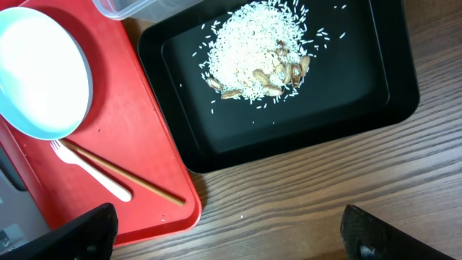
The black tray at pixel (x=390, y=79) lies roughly 26.3cm from the fingertips.
